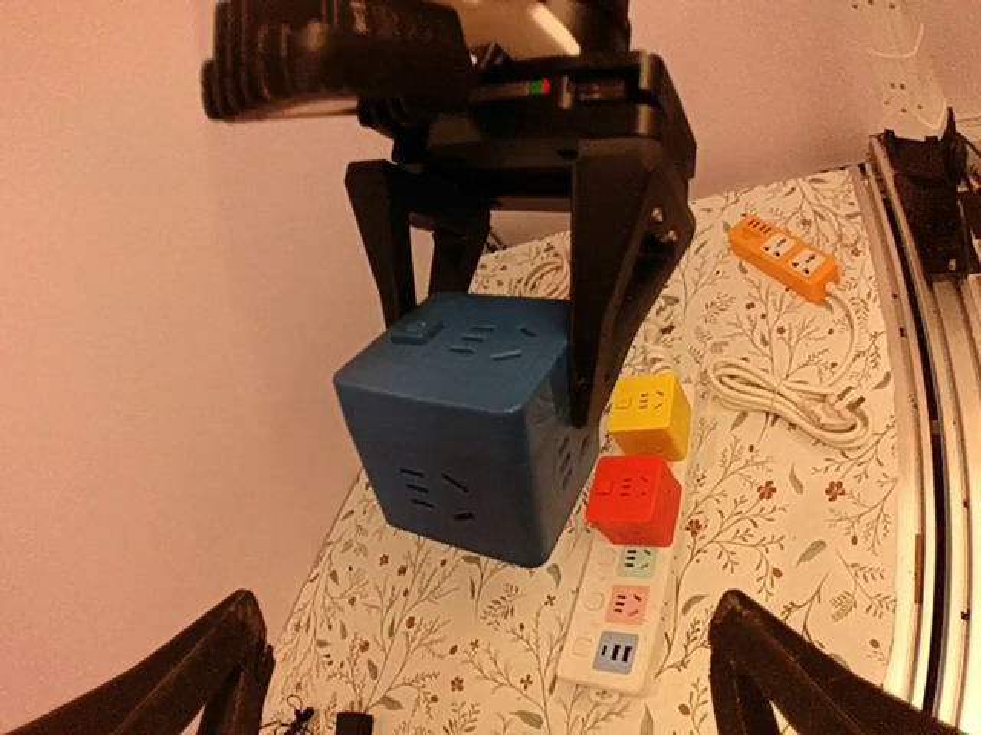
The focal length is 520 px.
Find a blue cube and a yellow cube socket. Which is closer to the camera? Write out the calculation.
Blue cube: pixel (454, 401), depth ≈ 12.4 cm
Yellow cube socket: pixel (652, 409), depth ≈ 43.3 cm
Compare the depths: 12.4 < 43.3
Answer: blue cube
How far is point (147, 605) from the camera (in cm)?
50.5
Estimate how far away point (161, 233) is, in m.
0.574
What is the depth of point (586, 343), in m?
0.137
